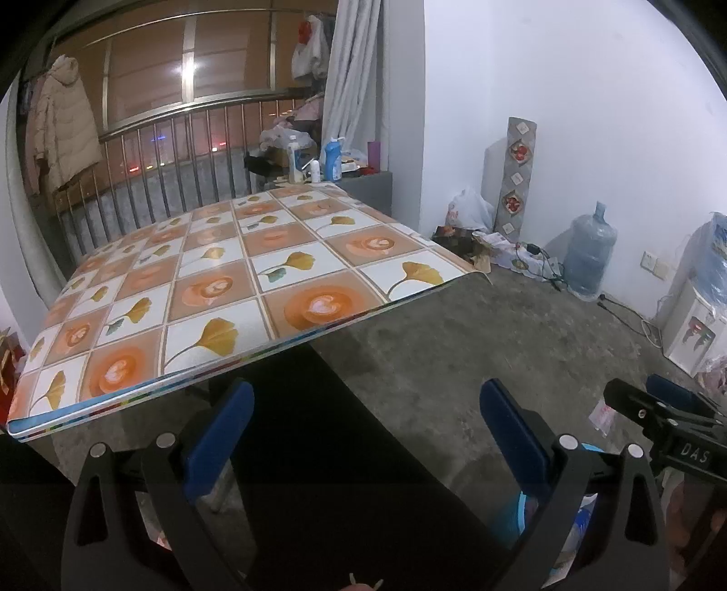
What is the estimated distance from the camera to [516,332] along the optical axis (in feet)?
2.772

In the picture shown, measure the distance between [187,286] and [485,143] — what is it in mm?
1710

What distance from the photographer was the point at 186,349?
0.613 feet

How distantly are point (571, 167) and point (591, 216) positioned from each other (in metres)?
0.290

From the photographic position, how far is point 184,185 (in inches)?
75.24

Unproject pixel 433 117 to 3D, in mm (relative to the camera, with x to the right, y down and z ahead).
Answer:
(339, -913, 1097)

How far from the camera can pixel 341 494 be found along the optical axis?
0.586 feet

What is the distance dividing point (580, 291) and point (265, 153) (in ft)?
6.665

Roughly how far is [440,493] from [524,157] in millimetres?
1450

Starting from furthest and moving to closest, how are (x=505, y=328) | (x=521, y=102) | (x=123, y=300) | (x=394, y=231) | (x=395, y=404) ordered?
(x=521, y=102) → (x=505, y=328) → (x=395, y=404) → (x=394, y=231) → (x=123, y=300)

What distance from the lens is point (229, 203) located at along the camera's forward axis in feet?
1.995

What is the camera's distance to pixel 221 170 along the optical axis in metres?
2.071

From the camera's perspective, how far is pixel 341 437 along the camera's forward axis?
0.738 ft

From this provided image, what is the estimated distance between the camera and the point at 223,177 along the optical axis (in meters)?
2.103

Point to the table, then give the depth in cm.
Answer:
(236, 273), 29.1 cm

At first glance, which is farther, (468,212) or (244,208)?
(468,212)

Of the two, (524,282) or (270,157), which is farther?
(270,157)

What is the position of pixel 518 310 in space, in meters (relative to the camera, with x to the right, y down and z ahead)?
(0.578, 0.008, 0.941)
